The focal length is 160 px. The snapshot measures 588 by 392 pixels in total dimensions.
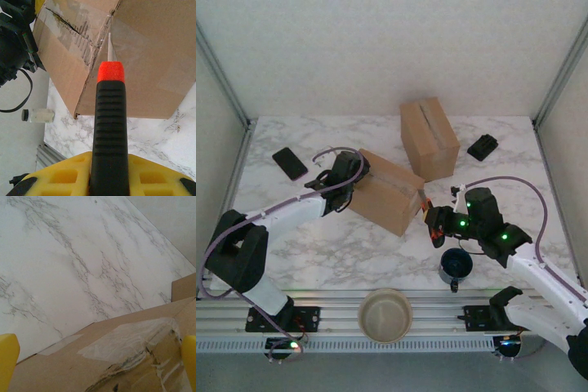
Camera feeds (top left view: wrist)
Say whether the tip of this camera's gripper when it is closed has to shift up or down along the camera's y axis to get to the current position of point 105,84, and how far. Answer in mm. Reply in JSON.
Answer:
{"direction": "up", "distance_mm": 43}

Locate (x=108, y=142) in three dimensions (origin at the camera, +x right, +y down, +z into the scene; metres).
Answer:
(0.004, 0.018, 0.065)

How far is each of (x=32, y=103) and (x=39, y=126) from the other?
11.5cm

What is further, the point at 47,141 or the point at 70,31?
the point at 47,141

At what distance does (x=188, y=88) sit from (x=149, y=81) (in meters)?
0.083

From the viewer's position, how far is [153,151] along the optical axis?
258 mm

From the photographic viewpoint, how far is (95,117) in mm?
71

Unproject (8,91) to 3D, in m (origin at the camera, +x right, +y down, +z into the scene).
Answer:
(-0.366, -0.026, 0.682)

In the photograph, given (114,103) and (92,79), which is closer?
(114,103)

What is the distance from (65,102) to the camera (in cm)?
16.3

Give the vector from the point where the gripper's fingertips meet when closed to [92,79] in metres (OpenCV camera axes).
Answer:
(-0.011, -0.051, 0.038)

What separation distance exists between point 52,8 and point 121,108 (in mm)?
217

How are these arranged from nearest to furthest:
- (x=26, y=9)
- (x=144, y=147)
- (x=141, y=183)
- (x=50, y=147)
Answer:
(x=141, y=183) < (x=26, y=9) < (x=144, y=147) < (x=50, y=147)

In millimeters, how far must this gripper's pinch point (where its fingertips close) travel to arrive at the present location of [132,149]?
219

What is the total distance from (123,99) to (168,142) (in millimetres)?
204

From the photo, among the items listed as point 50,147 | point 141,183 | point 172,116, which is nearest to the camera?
point 141,183

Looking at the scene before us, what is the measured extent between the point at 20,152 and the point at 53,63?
64.9 centimetres

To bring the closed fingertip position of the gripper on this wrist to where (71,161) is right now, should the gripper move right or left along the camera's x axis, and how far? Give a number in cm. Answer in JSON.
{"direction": "left", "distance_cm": 2.0}

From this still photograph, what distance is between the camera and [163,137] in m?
0.245

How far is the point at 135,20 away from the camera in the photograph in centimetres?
11.8

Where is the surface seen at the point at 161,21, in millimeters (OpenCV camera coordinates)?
(53, -64, 129)

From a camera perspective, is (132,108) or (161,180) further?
(132,108)

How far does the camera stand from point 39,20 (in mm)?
261

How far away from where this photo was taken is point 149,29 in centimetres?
12.9

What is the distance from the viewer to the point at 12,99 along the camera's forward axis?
69.1 cm

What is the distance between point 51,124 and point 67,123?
0.147 m

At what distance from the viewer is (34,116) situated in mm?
578
